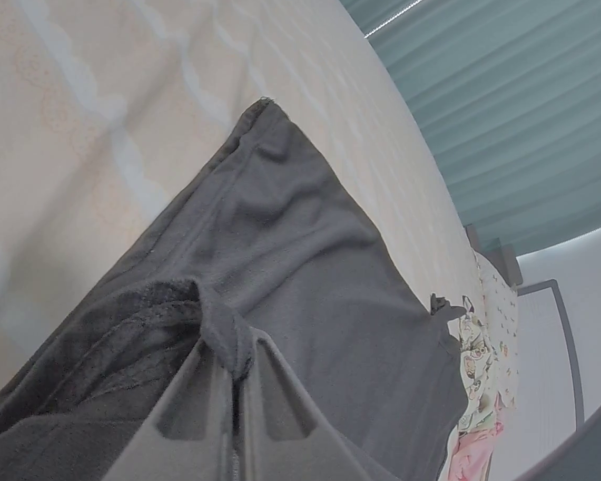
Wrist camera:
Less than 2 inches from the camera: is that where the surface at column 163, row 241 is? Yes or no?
no
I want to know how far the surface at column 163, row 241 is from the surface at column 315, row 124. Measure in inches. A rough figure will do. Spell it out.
nine inches
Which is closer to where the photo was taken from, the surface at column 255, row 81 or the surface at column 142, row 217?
the surface at column 142, row 217
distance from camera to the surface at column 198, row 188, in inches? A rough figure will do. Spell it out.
five inches
